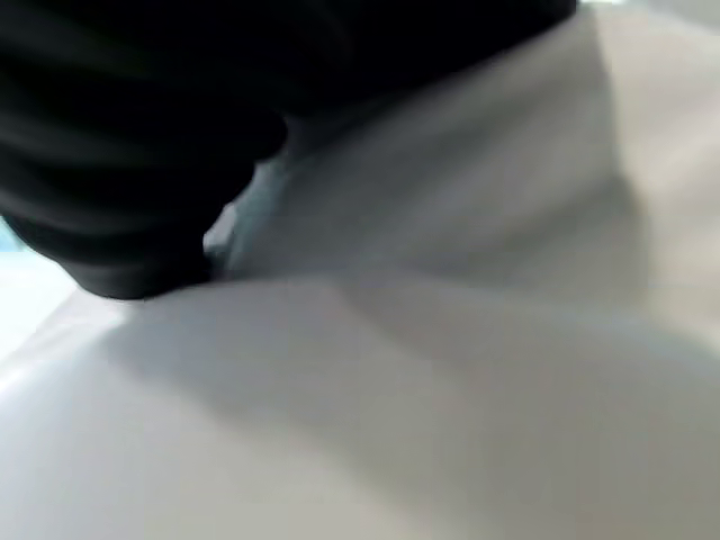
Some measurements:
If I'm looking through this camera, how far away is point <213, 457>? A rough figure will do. 0.06 m.
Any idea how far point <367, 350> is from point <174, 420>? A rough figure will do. 0.04 m.
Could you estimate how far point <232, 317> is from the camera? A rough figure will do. 0.08 m.
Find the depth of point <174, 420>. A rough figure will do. 0.07 m.
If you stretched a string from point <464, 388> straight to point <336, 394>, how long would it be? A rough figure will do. 0.02 m.
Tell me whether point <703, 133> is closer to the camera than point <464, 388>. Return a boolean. False
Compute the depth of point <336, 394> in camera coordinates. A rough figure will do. 0.07 m.
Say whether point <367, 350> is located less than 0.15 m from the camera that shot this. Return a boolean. True
